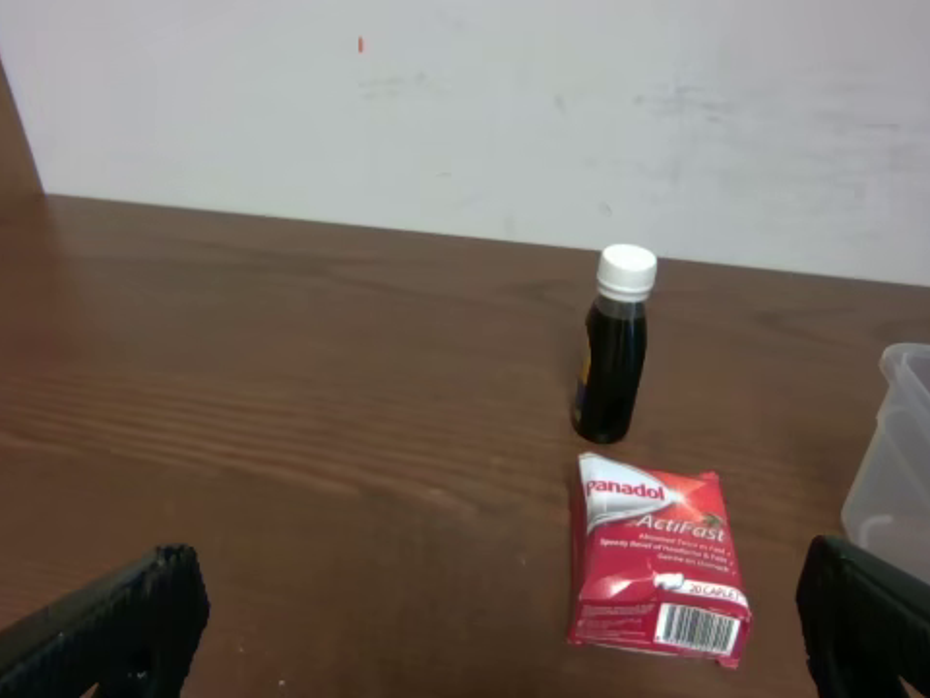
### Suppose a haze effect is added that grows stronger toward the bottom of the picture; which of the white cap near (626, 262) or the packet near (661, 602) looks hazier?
The packet.

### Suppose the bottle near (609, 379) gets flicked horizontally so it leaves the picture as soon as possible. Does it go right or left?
Right.

